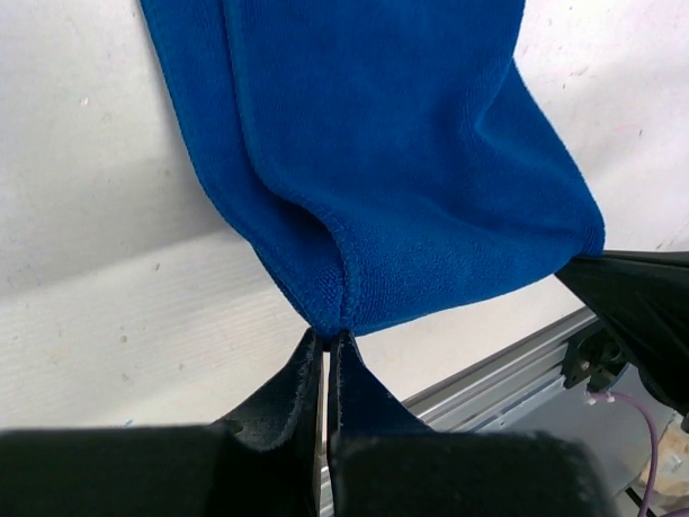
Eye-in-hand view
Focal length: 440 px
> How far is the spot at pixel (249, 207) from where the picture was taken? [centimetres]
17.2 cm
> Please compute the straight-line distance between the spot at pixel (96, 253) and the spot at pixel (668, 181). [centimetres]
44.5 cm
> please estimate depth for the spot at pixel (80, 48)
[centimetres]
14.0 cm
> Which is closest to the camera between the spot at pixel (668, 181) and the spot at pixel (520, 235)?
the spot at pixel (520, 235)
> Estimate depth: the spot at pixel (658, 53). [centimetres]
29.2 cm
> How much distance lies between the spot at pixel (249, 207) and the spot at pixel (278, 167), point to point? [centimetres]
2.1 cm
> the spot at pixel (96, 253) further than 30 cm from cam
no
